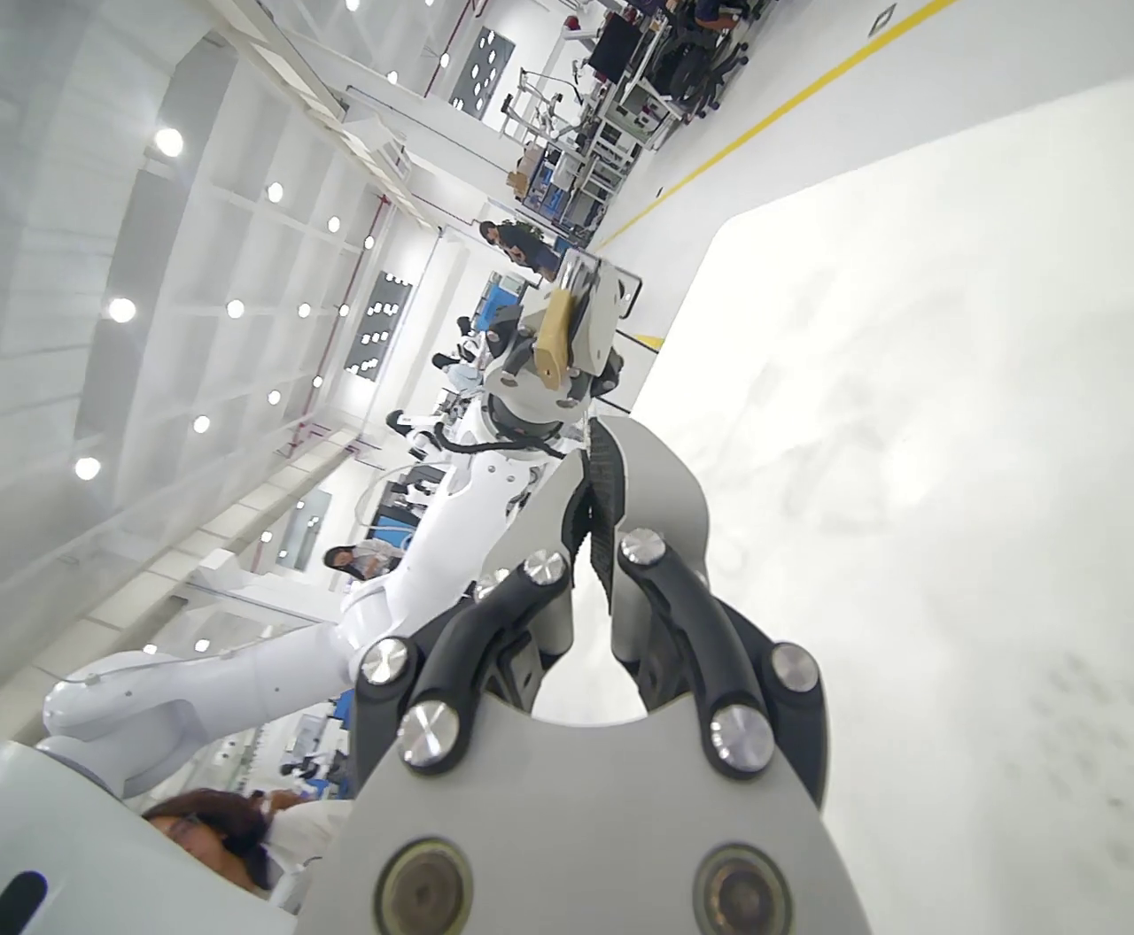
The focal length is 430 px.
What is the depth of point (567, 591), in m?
0.084
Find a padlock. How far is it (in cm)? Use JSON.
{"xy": [555, 342], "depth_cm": 19.9}
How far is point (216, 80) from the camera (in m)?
2.967
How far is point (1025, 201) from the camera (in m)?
0.212
